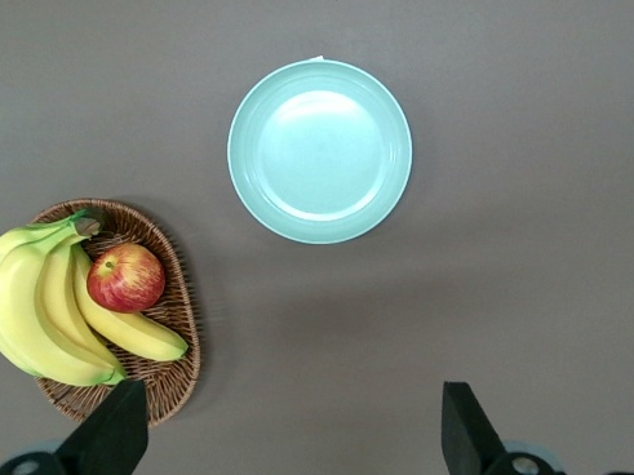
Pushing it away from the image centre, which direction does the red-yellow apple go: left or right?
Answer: left
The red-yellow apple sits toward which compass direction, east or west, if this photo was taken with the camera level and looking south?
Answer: east
